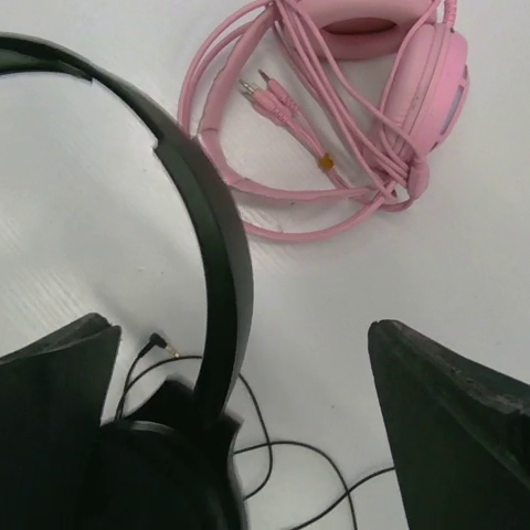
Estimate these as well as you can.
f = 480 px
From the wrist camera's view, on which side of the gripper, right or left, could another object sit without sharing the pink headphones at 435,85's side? Left.
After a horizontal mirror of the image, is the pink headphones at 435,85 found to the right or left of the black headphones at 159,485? Left.
